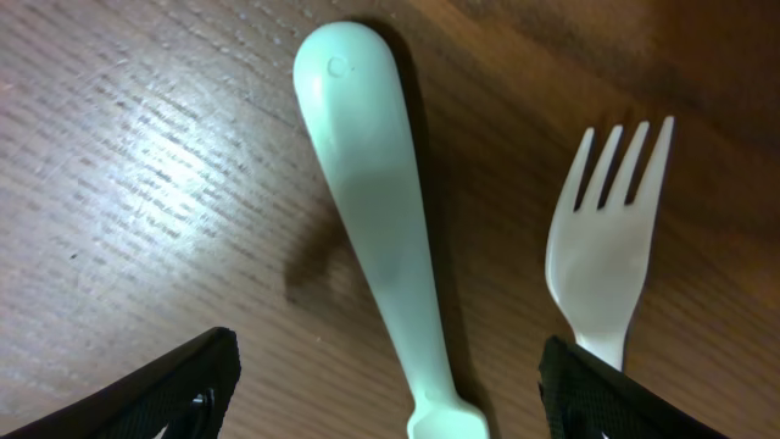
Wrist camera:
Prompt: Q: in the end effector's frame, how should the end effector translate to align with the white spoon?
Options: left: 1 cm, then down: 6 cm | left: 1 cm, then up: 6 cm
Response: left: 1 cm, then up: 6 cm

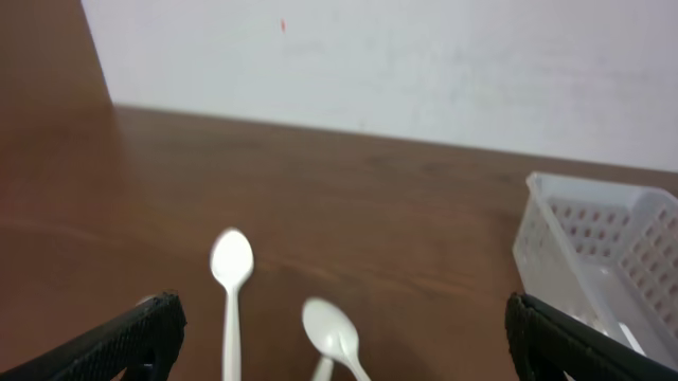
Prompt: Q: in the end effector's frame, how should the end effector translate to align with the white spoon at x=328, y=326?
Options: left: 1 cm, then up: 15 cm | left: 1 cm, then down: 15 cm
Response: left: 1 cm, then down: 15 cm

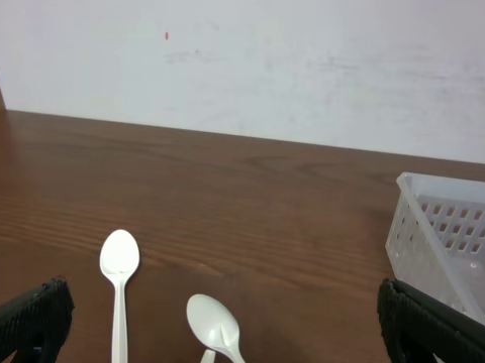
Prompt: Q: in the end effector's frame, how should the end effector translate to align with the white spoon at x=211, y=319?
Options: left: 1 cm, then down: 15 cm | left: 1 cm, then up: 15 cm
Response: left: 1 cm, then down: 15 cm

